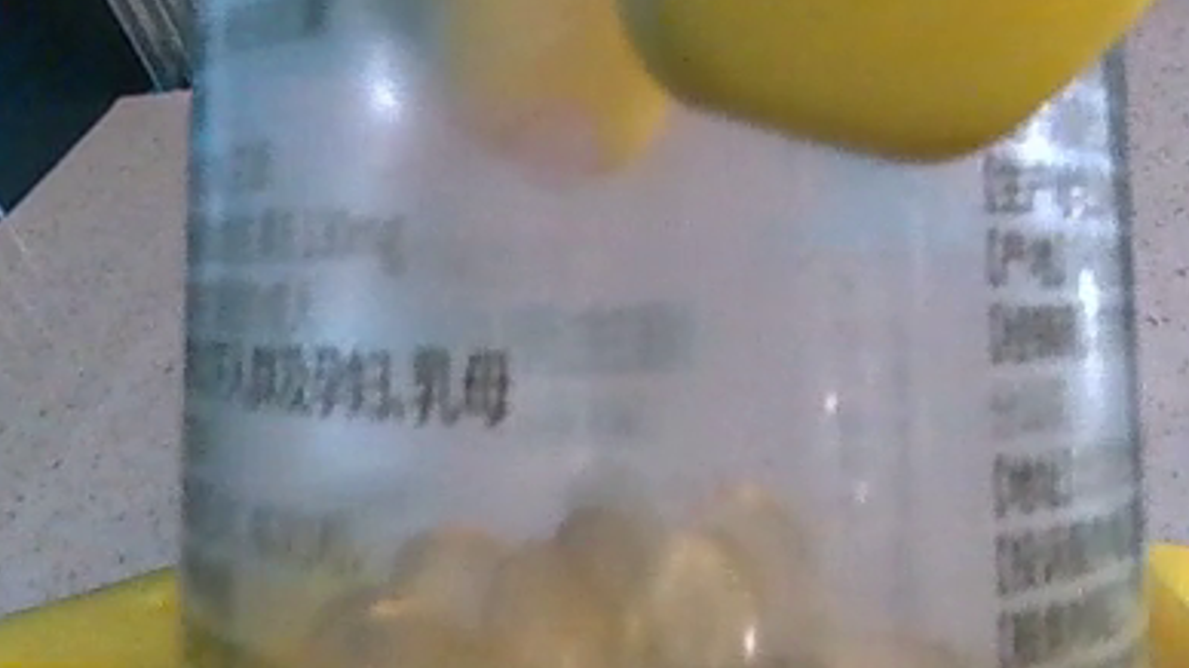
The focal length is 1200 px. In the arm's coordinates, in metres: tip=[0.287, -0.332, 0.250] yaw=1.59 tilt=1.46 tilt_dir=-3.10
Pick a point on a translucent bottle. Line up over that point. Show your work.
Translucent bottle: at (663, 540)
Where the gripper would land: (724, 608)
Gap right in the image: about 0.006 m (as if seen from straight overhead; perspective puts the point's pixel left of the landing spot)
Gap up in the image: about -0.026 m (as if seen from straight overhead; perspective puts the point's pixel above the landing spot)
Image right, in the arm's axes = (cos(yaw), sin(yaw)) = (cos(1.59), sin(1.59)) = (-0.019, 1.000)
Image up, in the arm's axes = (-sin(yaw), cos(yaw)) = (-1.000, -0.019)
Move = gap right * image right + gap up * image up = 0.006 * (-0.019, 1.000) + (-0.026) * (-1.000, -0.019) = (0.026, 0.006) m
New position = tip + move = (0.287, -0.332) + (0.026, 0.006) = (0.313, -0.326) m
Distance to move = sqrt(0.026^2 + 0.006^2) = 0.027 m
Lined up to begin with (within 0.02 m)? 0.027 >= 0.02, so no
